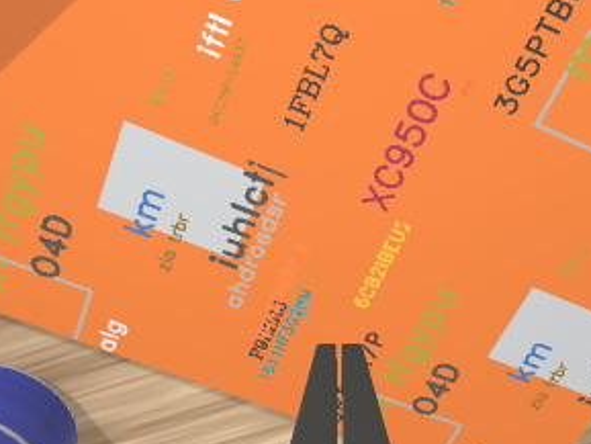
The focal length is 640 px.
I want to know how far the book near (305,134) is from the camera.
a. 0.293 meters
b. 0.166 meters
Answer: b.
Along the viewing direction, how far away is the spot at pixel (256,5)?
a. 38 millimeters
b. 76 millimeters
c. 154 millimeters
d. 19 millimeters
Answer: c.
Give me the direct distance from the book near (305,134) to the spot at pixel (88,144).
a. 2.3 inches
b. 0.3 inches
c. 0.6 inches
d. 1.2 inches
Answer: a.
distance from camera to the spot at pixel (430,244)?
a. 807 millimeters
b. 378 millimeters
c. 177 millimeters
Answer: c.
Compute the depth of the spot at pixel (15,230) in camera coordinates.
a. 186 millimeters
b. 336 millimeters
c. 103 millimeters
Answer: a.
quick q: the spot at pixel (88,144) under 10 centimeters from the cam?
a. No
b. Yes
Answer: a.
